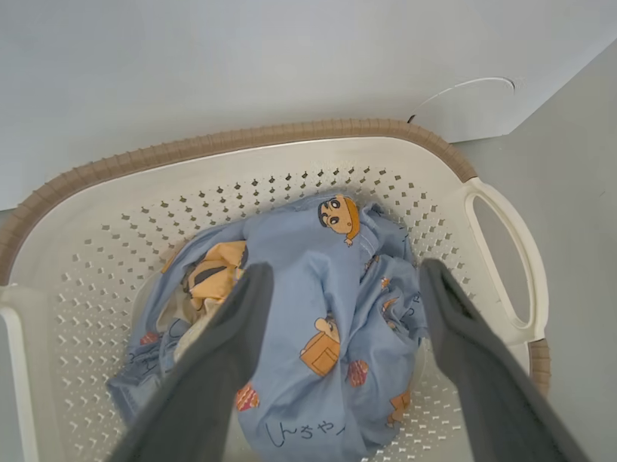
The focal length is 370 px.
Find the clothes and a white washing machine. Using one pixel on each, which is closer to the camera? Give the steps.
Clothes: pixel (327, 336), depth ≈ 23.9 cm
White washing machine: pixel (176, 56), depth ≈ 17.9 cm
Depths: 17.9 < 23.9
Answer: white washing machine
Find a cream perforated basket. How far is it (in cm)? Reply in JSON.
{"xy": [102, 191], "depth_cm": 20.1}
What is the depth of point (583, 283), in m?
0.408
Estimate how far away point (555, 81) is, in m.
0.328
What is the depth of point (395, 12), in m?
0.196
